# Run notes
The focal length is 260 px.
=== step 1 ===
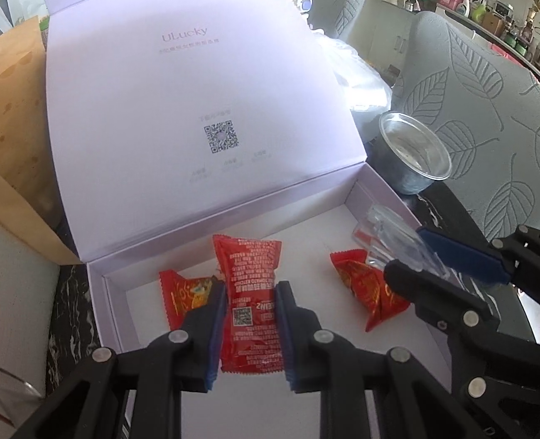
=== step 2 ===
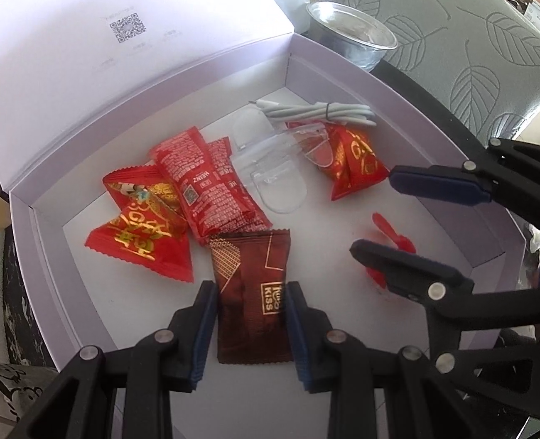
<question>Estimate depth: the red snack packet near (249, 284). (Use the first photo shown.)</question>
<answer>Depth: 119 mm.</answer>
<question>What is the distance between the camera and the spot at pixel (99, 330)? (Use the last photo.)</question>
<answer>Looks like 104 mm.</answer>
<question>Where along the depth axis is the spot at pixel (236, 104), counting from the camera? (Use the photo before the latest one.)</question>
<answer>Somewhere near 157 mm.</answer>
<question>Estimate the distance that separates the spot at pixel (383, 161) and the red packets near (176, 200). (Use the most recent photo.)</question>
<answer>Around 143 mm, point to point.</answer>
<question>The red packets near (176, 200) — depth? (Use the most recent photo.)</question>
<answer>It's about 136 mm away.</answer>
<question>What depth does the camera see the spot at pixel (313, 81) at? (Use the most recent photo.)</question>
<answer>I'd say 173 mm.</answer>
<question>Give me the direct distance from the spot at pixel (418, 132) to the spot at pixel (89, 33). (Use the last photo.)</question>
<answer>I'd say 211 mm.</answer>
